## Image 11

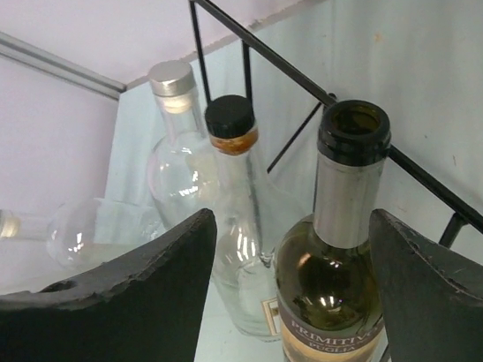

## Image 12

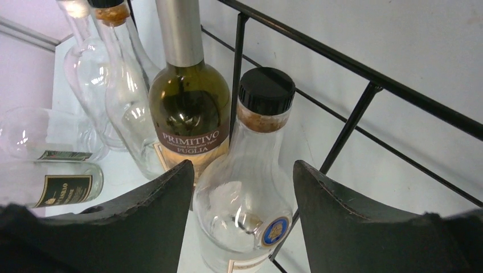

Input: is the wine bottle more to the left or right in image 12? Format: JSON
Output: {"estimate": "left"}
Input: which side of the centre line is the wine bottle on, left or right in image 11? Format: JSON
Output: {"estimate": "right"}
